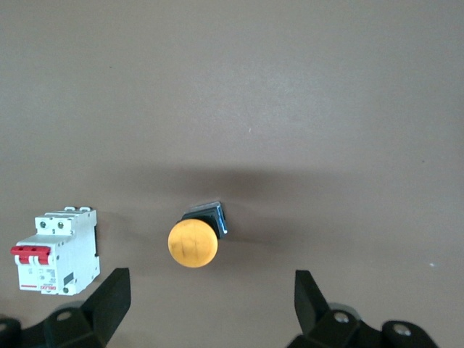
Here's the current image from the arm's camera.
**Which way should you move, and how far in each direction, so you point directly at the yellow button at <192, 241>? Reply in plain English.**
Jog 2.1 centimetres to the left and 0.3 centimetres up.

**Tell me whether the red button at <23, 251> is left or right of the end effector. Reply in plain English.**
For the red button at <23, 251>, it's left.

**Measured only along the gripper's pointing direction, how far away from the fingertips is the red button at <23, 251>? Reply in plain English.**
Something like 7.1 centimetres.

